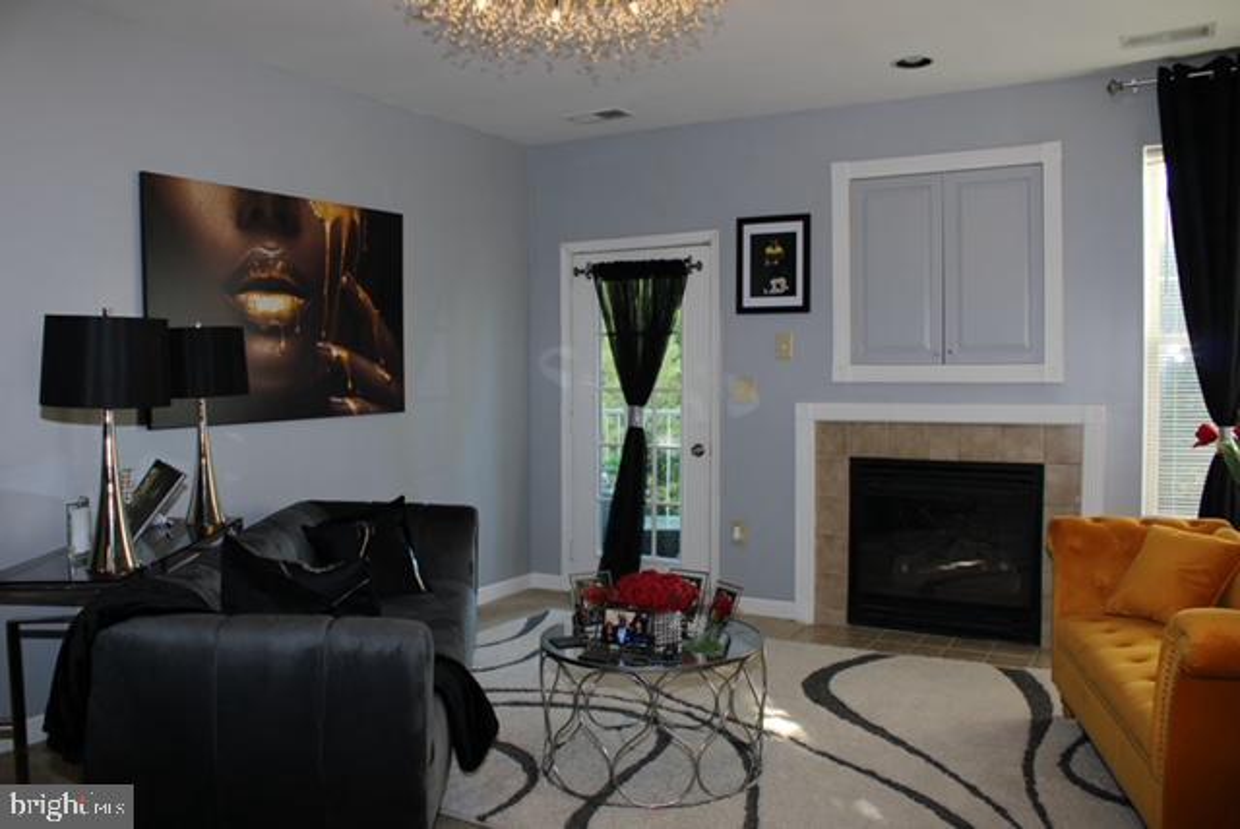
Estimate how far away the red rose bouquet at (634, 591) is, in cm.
334.0
